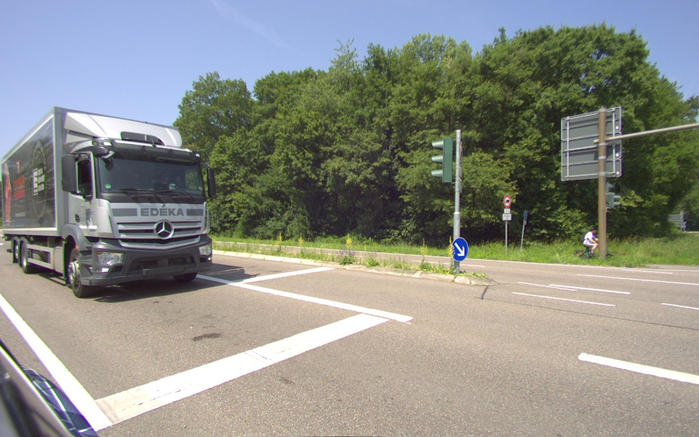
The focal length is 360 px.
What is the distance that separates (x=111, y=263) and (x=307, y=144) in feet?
84.3

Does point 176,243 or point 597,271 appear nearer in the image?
point 176,243

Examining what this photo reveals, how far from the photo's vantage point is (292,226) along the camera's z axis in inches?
1436

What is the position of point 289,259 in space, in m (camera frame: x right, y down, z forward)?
(-1.89, 1.43, 12.59)

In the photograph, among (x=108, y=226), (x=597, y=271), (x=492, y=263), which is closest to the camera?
(x=108, y=226)

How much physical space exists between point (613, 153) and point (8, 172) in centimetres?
2318

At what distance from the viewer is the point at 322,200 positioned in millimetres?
34285

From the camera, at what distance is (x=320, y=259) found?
39.7 ft

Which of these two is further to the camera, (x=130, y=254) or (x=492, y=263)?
(x=492, y=263)

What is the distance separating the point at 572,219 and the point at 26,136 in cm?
2898

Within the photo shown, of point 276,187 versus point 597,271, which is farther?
point 276,187

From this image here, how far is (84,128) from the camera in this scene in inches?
298

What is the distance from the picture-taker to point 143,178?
29.8 feet

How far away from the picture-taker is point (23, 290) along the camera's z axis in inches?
321

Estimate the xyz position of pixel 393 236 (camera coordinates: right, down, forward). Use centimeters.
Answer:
(399, 150, 2950)

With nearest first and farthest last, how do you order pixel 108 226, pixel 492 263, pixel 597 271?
pixel 108 226 → pixel 597 271 → pixel 492 263

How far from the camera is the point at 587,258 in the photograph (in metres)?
16.6

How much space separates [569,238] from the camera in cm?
2513

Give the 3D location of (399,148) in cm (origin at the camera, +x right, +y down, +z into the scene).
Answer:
(465, -561, 3030)

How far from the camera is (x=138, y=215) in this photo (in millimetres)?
7260

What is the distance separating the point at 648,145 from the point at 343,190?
77.9 feet

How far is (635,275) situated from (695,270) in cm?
472

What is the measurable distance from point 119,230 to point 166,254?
1017mm
